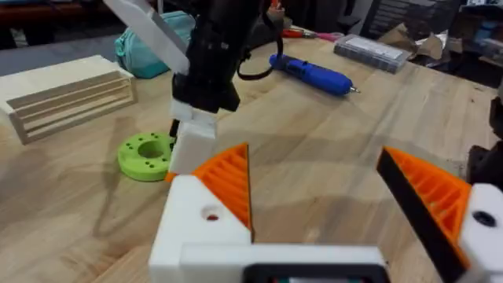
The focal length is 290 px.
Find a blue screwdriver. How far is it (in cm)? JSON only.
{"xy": [327, 79], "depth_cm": 61.3}
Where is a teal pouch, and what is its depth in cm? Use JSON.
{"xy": [138, 61], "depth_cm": 56.3}
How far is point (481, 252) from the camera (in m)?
0.123
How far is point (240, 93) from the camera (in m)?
0.587
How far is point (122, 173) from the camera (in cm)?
38.0
